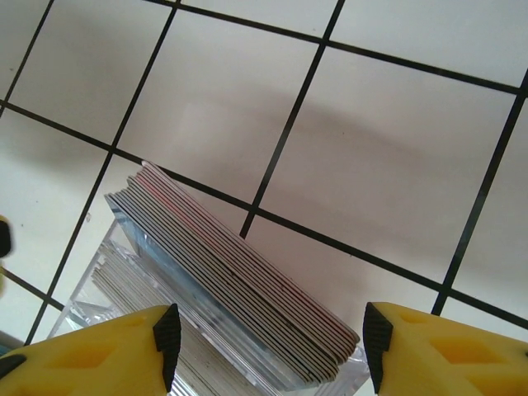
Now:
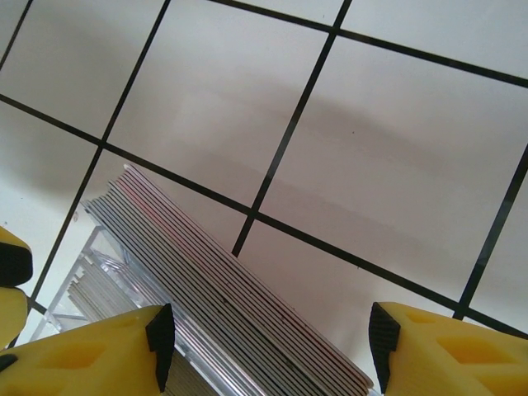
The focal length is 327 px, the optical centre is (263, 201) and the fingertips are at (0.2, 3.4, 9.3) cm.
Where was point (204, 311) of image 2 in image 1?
[215, 284]
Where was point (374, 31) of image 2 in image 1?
[362, 43]
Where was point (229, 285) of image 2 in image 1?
[237, 261]
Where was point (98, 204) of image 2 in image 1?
[120, 196]
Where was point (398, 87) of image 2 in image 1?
[386, 93]
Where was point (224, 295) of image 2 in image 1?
[233, 270]
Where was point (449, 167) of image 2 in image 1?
[431, 165]
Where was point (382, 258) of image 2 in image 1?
[372, 247]
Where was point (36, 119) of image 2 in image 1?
[49, 128]
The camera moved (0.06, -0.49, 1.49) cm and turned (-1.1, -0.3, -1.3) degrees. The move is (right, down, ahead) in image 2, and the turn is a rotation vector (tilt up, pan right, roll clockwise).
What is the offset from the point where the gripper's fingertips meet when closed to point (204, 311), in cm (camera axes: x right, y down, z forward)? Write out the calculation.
In image 1: (215, 284)
Lens distortion: small
Without the rotation = (215, 284) rotated by (1.1, 0.3, 1.3) degrees = (215, 276)
Shift in y = 276 − 311 = -35 px
Pixels from centre = 276 − 201 = 75 px
Depth = (focal length × move down − pixels from centre × move ahead) / shift = (327 × (-0.49) − 75 × 1.49) / (-35) = (-160.23 − 111.75) / (-35) = -271.98 / (-35) = 7.8 cm
Right of the camera = (x − centre x) × depth / focal length = (204 − 263) × 7.8 / 327 = -1.4 cm
Down from the camera = (y − centre y) × depth / focal length = (311 − 201) × 7.8 / 327 = 2.6 cm
Offset = (right, down, depth) − fingertips = (-1.4, 2.6, 7.8) − (0.2, 3.4, 9.3) = (-1.6, -0.8, -1.5) cm
Between the fingers? maybe
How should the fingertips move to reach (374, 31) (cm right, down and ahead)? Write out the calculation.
In image 1: (362, 43)
Lens distortion: small
Without the rotation = (362, 43) rotated by (1.1, 0.3, 1.3) degrees = (368, 37)
Shift in x = 368 − 374 = -6 px, too small to triangulate
Depth by eye ≈ 15.7 cm
Right of the camera = (x − centre x) × depth / focal length = (374 − 263) × 15.7 / 327 = 5.3 cm
Down from the camera = (y − centre y) × depth / focal length = (31 − 201) × 15.7 / 327 = -8.2 cm
Offset = (right, down, depth) − fingertips = (5.3, -8.2, 15.7) − (0.2, 3.4, 9.3) = (5.1, -11.6, 6.4) cm
Between the fingers? no
